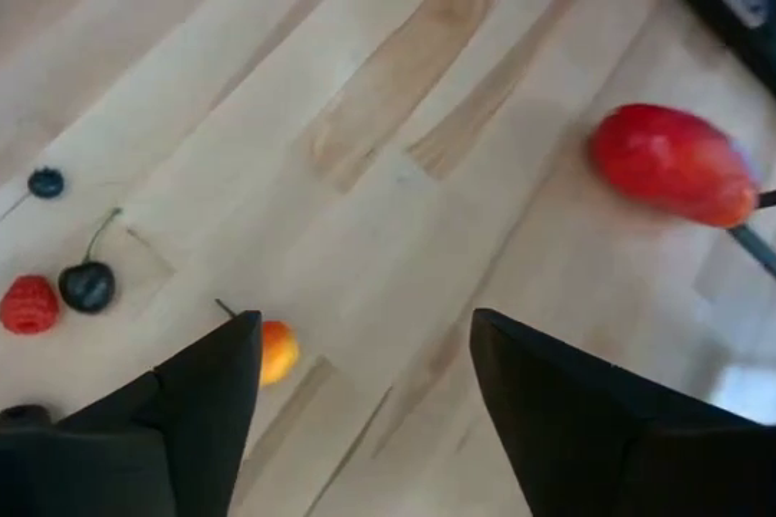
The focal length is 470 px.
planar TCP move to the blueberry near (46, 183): 14.7 centimeters to the left, 1.1 centimeters up
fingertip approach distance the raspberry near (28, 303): 8.7 centimeters
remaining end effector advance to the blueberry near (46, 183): 12.4 centimeters
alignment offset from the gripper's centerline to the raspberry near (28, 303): 14.4 centimeters to the left, 3.5 centimeters down
